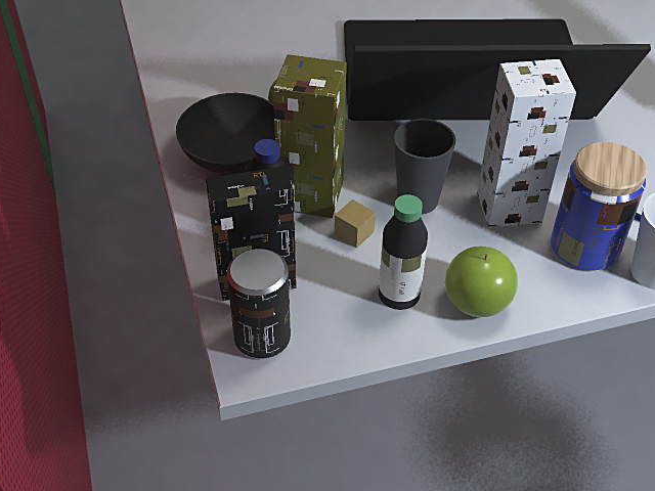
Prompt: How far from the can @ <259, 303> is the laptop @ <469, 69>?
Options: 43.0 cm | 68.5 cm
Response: 43.0 cm

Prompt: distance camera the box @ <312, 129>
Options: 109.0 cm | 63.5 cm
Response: 109.0 cm

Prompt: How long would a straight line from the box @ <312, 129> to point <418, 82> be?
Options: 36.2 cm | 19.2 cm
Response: 19.2 cm

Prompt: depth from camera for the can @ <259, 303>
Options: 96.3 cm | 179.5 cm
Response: 96.3 cm

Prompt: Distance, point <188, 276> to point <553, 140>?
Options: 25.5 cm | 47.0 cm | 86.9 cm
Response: 47.0 cm

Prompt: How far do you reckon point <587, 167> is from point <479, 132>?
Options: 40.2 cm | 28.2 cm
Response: 28.2 cm

